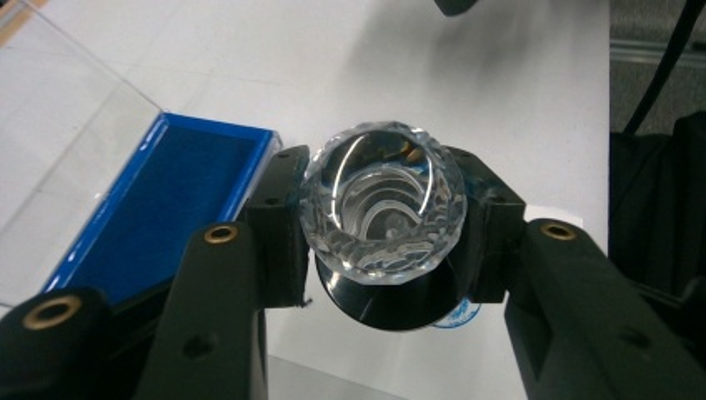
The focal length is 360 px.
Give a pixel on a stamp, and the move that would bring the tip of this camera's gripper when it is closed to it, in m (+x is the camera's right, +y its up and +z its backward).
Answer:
(383, 207), offset (0.003, -0.006, 0.015)

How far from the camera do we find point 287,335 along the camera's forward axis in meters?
0.18

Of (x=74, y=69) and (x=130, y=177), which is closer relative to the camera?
(x=130, y=177)

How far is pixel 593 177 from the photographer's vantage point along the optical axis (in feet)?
0.64

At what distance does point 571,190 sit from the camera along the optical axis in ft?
0.64

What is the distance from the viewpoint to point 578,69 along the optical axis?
230mm

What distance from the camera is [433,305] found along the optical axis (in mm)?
98

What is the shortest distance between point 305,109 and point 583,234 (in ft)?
0.66

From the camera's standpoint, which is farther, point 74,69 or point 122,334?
point 74,69

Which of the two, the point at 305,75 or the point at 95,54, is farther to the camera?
the point at 95,54

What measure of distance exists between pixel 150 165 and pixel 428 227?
198 millimetres

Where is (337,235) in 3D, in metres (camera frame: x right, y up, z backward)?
(-0.004, -0.008, -0.087)

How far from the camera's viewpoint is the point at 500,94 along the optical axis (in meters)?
0.23

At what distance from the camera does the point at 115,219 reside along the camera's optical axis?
0.21 meters

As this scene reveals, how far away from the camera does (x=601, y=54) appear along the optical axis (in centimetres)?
23.3

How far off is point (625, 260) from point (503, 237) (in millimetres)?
209

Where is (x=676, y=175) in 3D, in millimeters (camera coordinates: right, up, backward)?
(231, 18, -257)

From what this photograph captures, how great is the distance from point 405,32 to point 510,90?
0.298 feet
